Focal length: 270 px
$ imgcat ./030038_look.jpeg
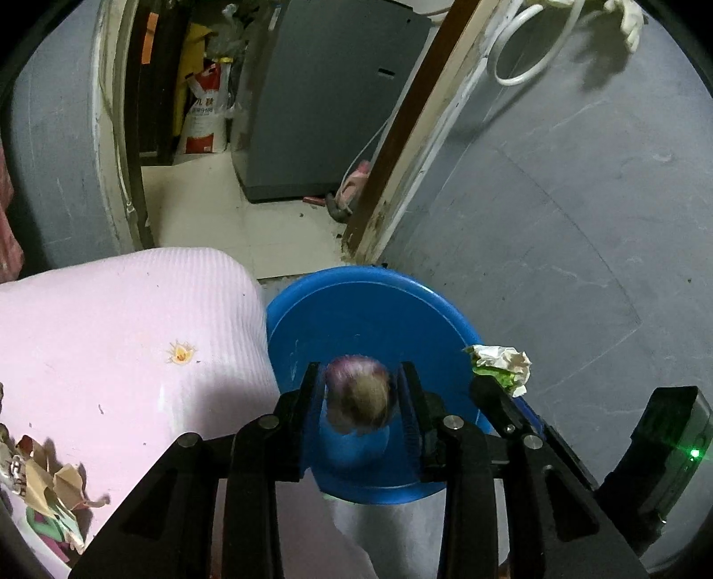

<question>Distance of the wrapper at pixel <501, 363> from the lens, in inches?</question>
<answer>5.4 inches</answer>
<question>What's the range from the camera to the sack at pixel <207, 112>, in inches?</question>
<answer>36.1 inches</answer>
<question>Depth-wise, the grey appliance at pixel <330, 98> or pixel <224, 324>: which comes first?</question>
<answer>pixel <224, 324></answer>
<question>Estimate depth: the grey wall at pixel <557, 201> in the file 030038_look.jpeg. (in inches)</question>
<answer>17.4 inches</answer>
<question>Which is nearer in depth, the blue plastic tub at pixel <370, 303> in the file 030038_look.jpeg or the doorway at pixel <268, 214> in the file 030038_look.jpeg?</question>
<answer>the blue plastic tub</answer>
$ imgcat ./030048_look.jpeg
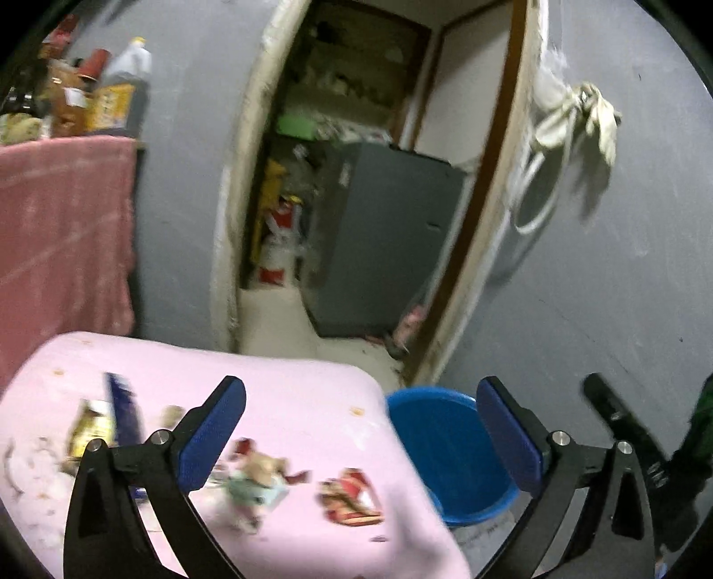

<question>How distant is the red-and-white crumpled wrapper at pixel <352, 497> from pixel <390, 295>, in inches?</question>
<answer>42.4 inches</answer>
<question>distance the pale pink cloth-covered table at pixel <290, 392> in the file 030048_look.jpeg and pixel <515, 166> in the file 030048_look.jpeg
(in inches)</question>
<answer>32.3 inches</answer>
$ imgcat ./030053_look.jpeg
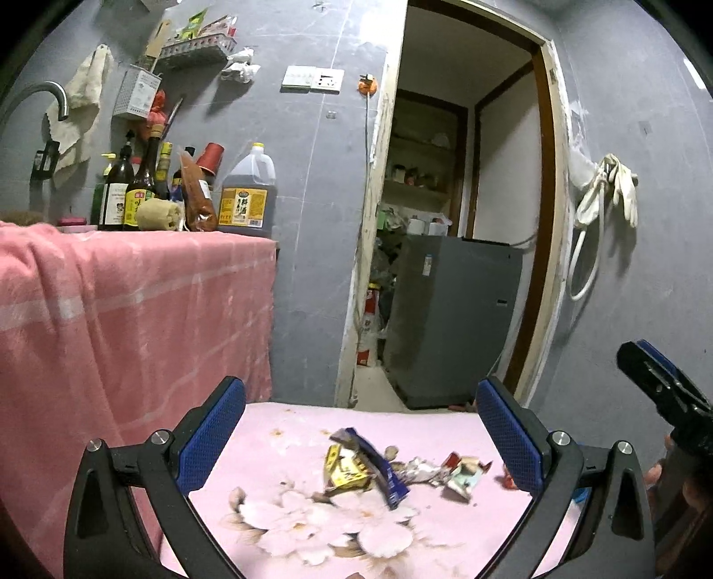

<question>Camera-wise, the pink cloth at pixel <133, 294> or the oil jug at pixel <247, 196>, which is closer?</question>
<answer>the pink cloth</answer>
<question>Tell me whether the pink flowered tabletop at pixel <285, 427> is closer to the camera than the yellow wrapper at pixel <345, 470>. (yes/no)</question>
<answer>no</answer>
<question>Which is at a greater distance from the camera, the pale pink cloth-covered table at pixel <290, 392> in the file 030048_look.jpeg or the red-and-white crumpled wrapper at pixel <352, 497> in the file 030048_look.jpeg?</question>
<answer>the pale pink cloth-covered table</answer>
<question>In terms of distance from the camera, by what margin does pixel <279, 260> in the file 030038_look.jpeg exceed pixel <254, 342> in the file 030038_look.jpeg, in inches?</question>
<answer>27.6 inches</answer>
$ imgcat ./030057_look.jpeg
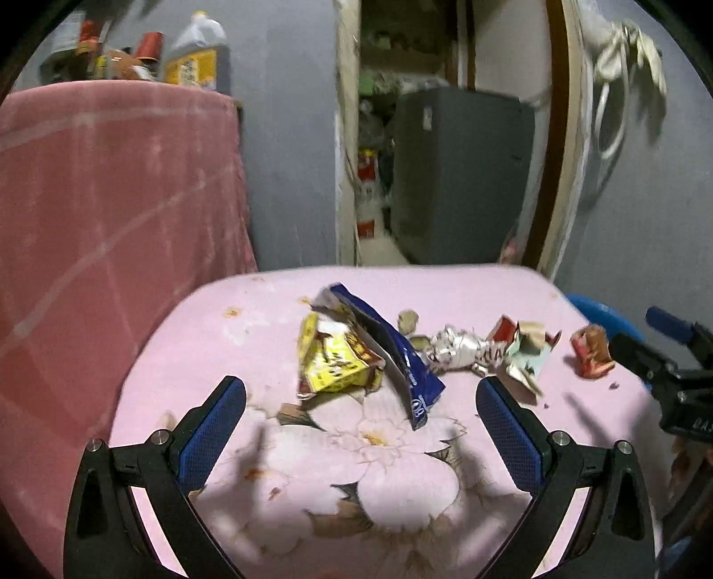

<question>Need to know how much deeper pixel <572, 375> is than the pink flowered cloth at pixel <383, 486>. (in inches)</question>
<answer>2.1 inches</answer>
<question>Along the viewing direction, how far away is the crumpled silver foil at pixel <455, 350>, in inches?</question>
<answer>7.1 inches</answer>
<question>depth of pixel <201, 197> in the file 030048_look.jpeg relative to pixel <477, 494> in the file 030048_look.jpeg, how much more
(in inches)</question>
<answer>4.7 inches</answer>
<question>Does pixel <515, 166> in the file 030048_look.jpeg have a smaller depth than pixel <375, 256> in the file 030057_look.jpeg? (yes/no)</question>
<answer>yes</answer>
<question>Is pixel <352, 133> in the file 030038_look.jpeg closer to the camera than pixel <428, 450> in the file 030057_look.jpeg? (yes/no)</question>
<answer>no</answer>
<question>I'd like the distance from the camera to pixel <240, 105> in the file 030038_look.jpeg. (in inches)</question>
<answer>33.7 inches</answer>
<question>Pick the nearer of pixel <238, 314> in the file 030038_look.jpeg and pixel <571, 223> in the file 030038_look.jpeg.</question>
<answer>pixel <238, 314> in the file 030038_look.jpeg</answer>
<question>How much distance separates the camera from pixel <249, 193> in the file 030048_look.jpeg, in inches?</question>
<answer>24.6 inches</answer>
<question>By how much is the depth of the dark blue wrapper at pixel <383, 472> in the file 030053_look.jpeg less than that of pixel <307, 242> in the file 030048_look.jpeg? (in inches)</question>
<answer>46.7 inches</answer>
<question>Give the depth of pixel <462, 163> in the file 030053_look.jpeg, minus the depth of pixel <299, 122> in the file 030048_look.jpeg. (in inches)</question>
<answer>18.0 inches</answer>
